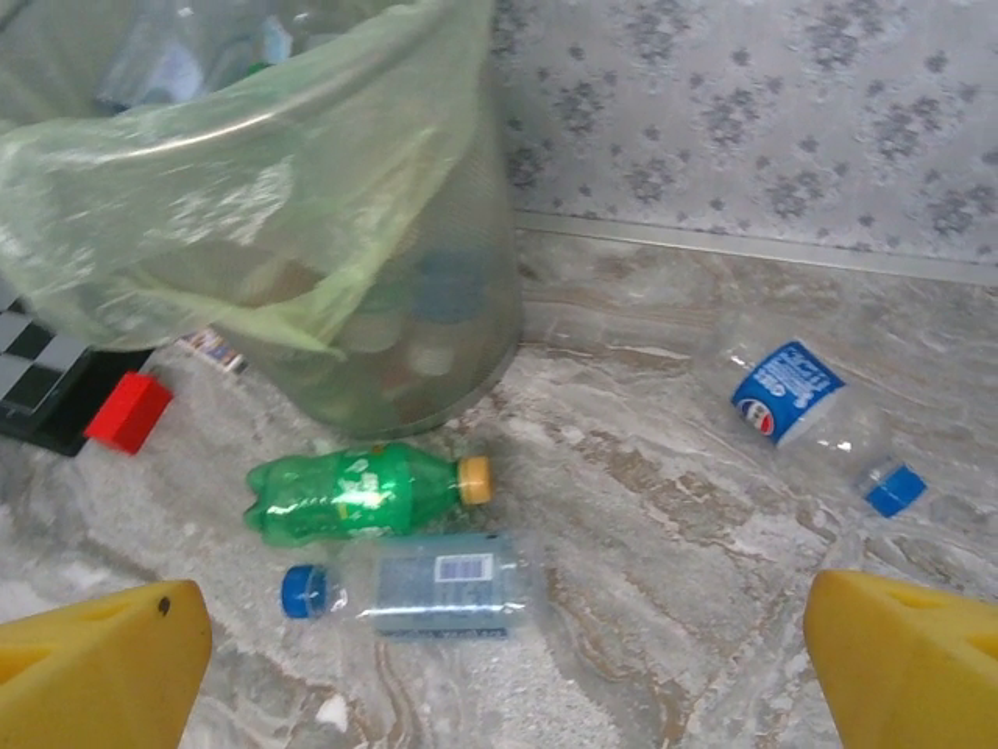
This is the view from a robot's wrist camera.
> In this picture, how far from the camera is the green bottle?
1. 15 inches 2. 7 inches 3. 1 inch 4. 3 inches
1
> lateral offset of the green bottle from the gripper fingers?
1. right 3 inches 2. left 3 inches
2
